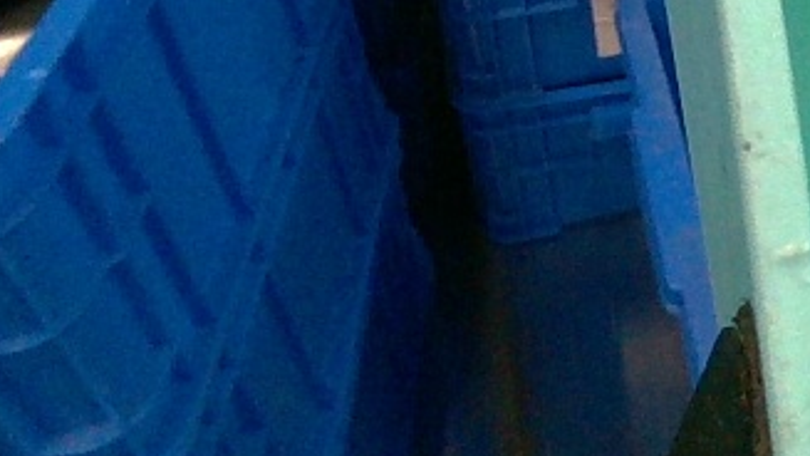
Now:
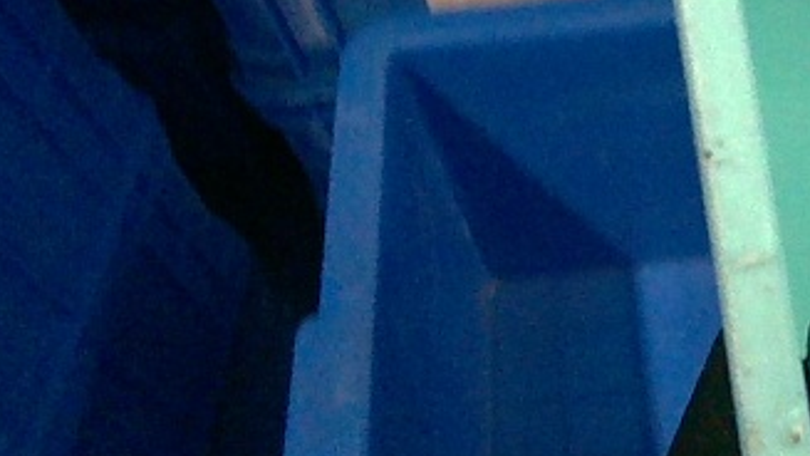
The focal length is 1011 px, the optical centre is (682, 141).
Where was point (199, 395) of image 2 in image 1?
[407, 344]
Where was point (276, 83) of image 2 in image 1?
[485, 99]
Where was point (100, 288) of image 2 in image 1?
[372, 227]
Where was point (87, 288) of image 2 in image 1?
[366, 224]
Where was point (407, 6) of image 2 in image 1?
[585, 40]
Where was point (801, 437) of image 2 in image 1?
on the gripper
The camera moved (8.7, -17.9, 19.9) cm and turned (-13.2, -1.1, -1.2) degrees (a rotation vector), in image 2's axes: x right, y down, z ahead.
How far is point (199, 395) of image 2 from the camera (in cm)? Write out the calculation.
Same point in image 1: (407, 344)
Lens distortion: small
Corrected for the turn = (407, 344) rotated by (13.2, 1.1, 1.2) degrees = (431, 103)
Shift in y = 103 - 395 = -292 px
Pixels from centre = 103 - 141 = -38 px
Depth = (focal length × move down - pixels from centre × move ahead) / shift = (1011 × (-17.9) - (-38) × 19.9) / (-292) = (-18096.9 - (-756.2)) / (-292) = -17340.7 / (-292) = 59.4 cm
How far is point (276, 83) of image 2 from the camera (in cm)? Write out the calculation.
Same point in image 1: (485, 99)
Lens distortion: small
Corrected for the turn = (485, 99) rotated by (13.2, 1.1, 1.2) degrees = (502, -144)
Shift in y = -144 - 83 = -227 px
Pixels from centre = -144 - 141 = -285 px
Depth = (focal length × move down - pixels from centre × move ahead) / shift = (1011 × (-17.9) - (-285) × 19.9) / (-227) = (-18096.9 - (-5671.5)) / (-227) = -12425.4 / (-227) = 54.7 cm
